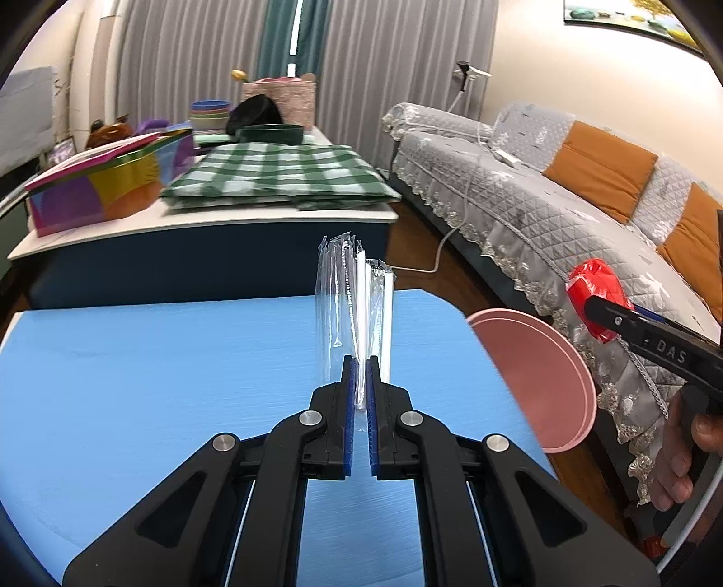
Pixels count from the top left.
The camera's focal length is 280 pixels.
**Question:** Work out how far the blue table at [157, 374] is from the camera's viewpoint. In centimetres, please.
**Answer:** Its depth is about 20.3 centimetres.

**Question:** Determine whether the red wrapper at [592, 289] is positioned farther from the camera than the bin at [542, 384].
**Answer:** Nope

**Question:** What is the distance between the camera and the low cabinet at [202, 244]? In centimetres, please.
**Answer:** Close to 24.6 centimetres.

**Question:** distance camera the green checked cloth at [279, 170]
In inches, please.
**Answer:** Somewhere near 13.2 inches.

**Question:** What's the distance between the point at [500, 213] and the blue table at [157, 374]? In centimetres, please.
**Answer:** 89.8 centimetres or so.

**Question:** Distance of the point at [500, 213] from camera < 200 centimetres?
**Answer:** Yep

